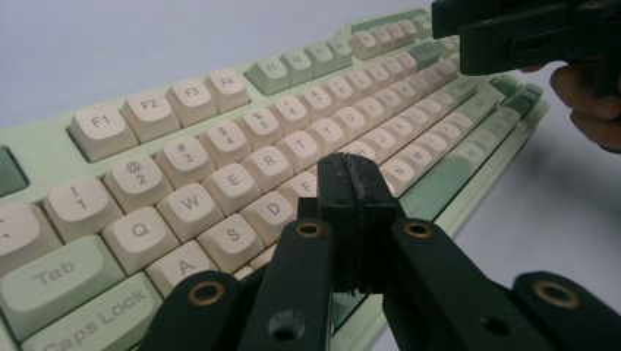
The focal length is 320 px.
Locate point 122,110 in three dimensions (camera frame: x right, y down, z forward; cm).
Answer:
(-7.5, -2.6, 12.6)

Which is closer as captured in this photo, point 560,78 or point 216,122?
point 216,122

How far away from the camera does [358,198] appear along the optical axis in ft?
0.267

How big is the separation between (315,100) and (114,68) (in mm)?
127

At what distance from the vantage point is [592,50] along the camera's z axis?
0.472ft

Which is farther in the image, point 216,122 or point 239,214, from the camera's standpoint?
point 216,122

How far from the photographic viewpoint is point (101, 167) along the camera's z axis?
0.117 meters

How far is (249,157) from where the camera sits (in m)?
0.135

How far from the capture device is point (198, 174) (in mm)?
124

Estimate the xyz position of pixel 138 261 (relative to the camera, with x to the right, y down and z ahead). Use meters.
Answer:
(-0.054, 0.027, 0.100)

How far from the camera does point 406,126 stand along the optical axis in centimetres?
18.0

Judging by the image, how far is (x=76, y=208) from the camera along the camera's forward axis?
9.9 centimetres

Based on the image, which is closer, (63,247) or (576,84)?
(63,247)

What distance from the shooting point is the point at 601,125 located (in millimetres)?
183

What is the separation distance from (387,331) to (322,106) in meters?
0.109

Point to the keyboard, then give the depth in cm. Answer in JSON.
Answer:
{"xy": [220, 146], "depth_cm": 13.0}

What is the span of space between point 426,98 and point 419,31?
9.0 centimetres
